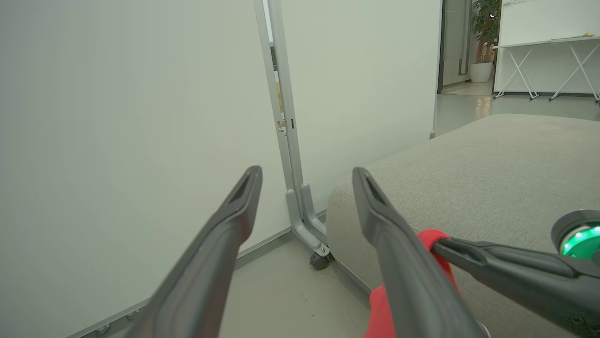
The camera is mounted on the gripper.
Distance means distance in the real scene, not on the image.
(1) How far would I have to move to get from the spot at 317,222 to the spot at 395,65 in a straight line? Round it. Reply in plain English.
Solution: A straight line from the spot at 317,222 to the spot at 395,65 would be 0.78 m long.
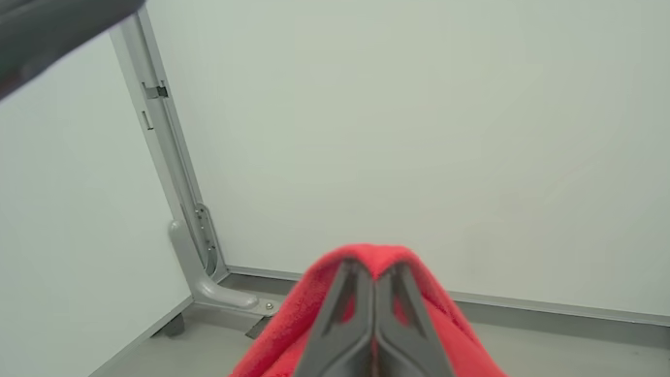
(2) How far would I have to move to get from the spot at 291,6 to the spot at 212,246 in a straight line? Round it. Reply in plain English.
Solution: A straight line from the spot at 291,6 to the spot at 212,246 would be 0.57 m long.
